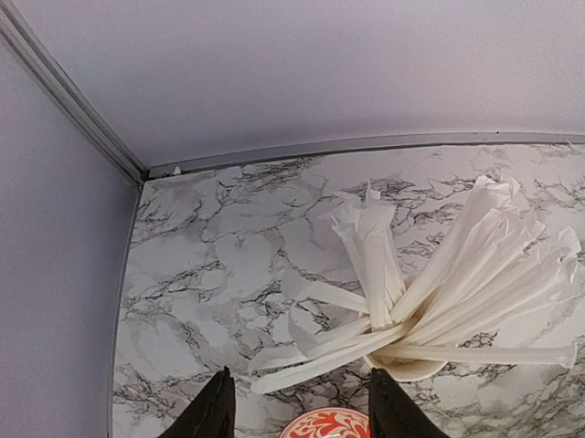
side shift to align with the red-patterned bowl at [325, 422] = Right 27 mm
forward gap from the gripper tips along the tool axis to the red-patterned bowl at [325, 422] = 103 mm
